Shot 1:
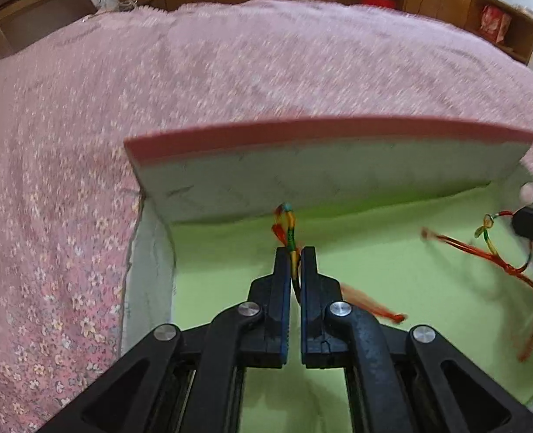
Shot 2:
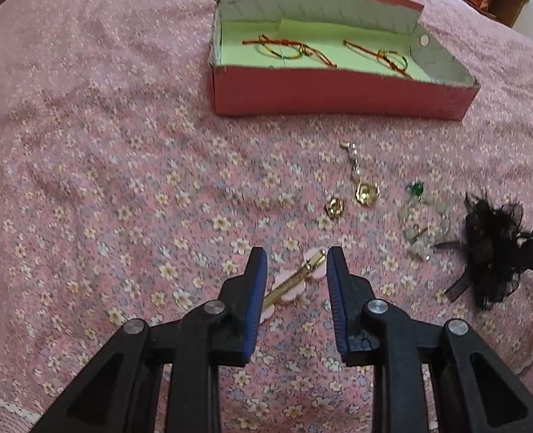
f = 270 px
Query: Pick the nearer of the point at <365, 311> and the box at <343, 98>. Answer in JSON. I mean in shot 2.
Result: {"estimate": "point at <365, 311>"}
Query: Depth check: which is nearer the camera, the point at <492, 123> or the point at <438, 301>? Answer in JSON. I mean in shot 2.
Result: {"estimate": "point at <438, 301>"}
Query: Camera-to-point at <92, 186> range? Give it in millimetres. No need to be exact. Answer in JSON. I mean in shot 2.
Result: {"estimate_mm": 161}
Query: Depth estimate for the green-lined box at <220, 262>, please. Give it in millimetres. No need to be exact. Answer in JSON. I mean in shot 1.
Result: {"estimate_mm": 154}
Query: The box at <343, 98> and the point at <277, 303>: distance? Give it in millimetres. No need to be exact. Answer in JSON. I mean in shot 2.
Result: {"estimate_mm": 158}
